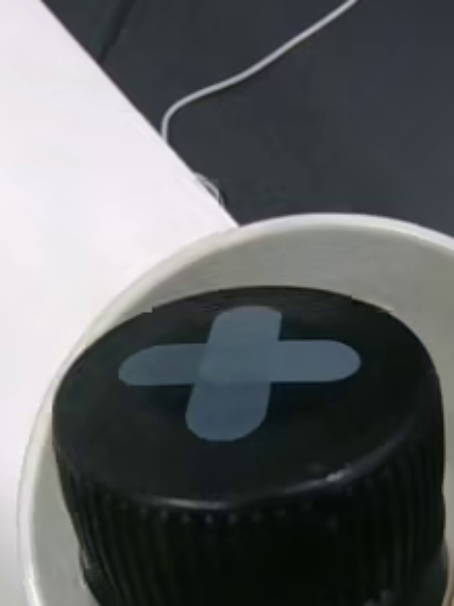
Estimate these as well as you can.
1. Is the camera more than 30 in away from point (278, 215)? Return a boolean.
true
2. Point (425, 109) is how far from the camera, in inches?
54.3 in
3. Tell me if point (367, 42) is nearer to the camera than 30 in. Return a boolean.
false
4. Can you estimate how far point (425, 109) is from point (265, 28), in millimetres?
317 mm
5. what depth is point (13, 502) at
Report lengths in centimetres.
52.4 cm
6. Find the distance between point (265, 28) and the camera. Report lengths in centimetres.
149.4 cm
